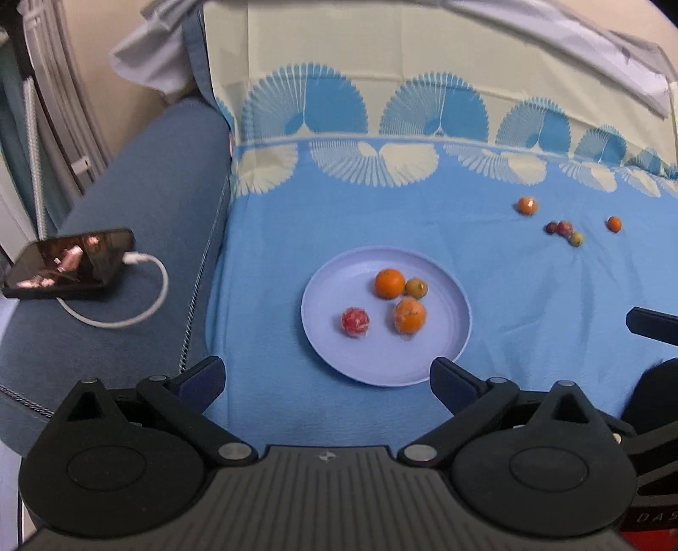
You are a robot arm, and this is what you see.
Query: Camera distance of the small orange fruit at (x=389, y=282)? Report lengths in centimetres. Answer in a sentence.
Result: I'd estimate 38.4 cm.
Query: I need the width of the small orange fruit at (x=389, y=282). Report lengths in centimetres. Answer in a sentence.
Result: It's about 3.8 cm across.
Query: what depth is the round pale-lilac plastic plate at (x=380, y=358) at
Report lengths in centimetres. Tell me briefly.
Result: Estimated at 34.0 cm.
